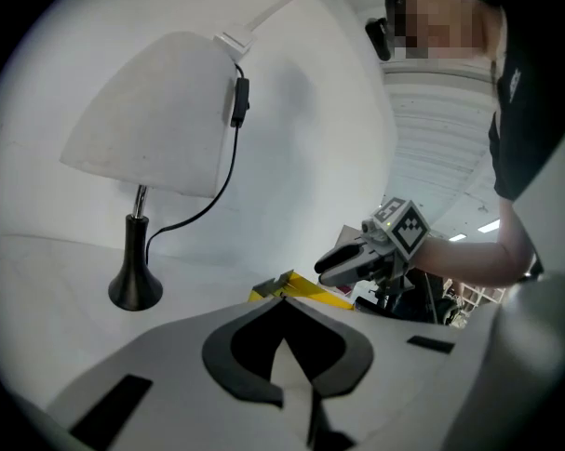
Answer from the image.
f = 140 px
1. Is point 211,154 set back farther from the camera than point 392,284? (Y/N)
N
2. distance point 392,284 and point 194,298
(Unit: centimetres)
~36.5 centimetres
3. Q: distance between point 211,154 and point 163,226? (Unit: centimetres)
~27.6 centimetres
4. How far back from the lens is point 163,226? (Unit: centimetres)
~28.2 centimetres
5. Do you think point 178,239 or point 155,218 is closer to the camera?
Point 155,218
6. Point 194,298 is how far from the camera? (Unit: centimetres)
~22.7 centimetres
7. If I'm looking through this camera, how far away is point 318,105? (Unit: centimetres)
~46.3 centimetres
